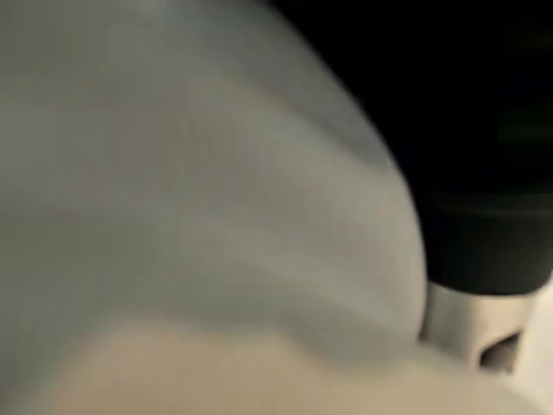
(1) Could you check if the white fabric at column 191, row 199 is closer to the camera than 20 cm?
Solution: yes
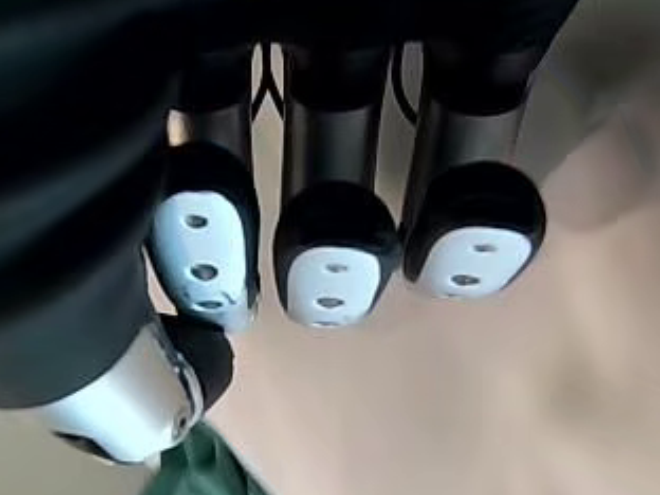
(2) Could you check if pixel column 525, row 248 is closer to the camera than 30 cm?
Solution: yes
